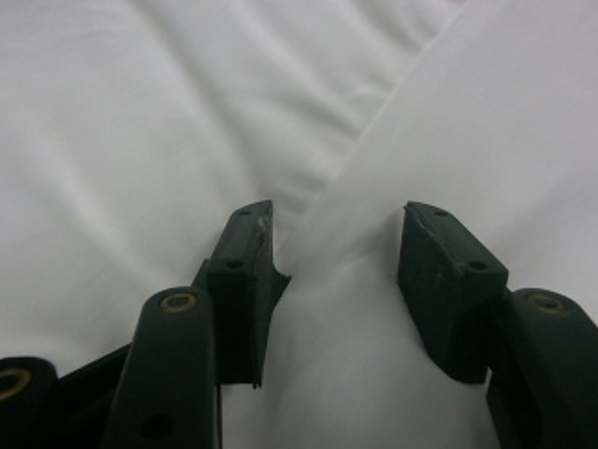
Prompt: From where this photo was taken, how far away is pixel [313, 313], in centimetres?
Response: roughly 11 centimetres

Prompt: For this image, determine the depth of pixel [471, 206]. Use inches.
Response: roughly 6 inches

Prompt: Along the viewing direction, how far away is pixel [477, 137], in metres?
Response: roughly 0.16 metres

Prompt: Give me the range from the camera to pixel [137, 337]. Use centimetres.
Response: roughly 6 centimetres

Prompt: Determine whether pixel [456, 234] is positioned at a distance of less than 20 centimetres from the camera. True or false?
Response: true

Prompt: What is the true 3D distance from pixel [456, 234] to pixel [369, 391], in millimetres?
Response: roughly 41 millimetres

